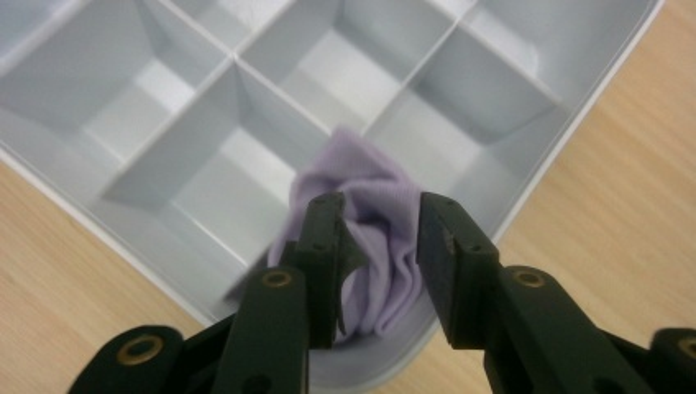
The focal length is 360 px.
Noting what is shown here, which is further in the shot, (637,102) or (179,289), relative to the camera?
(637,102)

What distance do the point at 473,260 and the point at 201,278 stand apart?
106 mm

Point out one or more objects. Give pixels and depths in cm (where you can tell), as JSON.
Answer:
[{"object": "pale grey divided tray", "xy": [238, 84], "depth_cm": 16.3}, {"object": "crumpled lilac cloth", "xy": [361, 173]}]

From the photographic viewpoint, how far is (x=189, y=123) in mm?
152

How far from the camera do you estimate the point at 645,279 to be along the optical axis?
208 mm

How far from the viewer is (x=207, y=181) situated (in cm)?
19.0

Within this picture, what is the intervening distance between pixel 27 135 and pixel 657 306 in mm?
331

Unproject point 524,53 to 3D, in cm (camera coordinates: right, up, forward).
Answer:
(11.0, 8.9, 22.0)

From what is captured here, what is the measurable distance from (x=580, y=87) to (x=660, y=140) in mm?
121

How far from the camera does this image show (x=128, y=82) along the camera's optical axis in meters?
0.193

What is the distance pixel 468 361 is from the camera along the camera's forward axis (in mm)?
191

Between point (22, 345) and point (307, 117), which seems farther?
point (22, 345)

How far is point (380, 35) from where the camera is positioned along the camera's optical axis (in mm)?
200

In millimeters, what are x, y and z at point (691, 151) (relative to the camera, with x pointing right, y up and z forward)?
(218, 28, 224)

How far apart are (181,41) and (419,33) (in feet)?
0.398

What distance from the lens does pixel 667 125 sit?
0.225 metres

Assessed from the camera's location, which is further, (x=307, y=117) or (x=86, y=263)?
(x=86, y=263)

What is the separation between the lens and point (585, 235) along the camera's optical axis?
20.9cm
